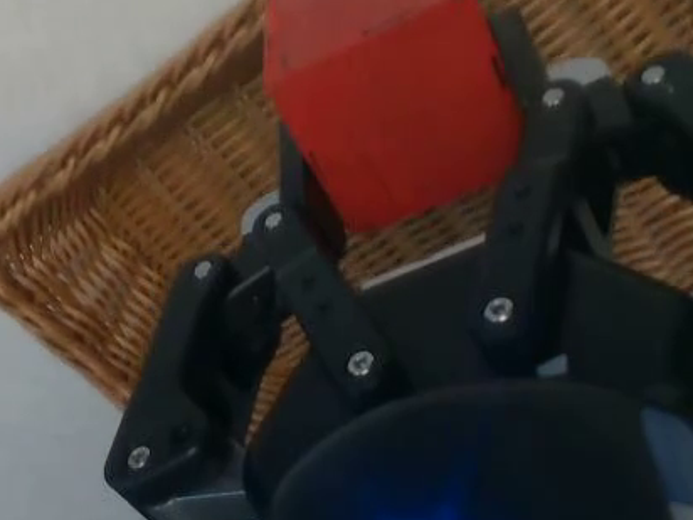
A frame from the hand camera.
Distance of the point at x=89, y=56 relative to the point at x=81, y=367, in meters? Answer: Close to 0.127 m.
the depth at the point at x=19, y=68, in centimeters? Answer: 41.8 cm.
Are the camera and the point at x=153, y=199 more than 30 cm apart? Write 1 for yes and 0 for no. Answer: 1
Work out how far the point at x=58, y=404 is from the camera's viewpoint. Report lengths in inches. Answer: Roughly 20.6 in.
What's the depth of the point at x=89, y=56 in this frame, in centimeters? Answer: I'd estimate 41.0 cm.
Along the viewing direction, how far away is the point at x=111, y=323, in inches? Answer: I'd estimate 16.9 in.
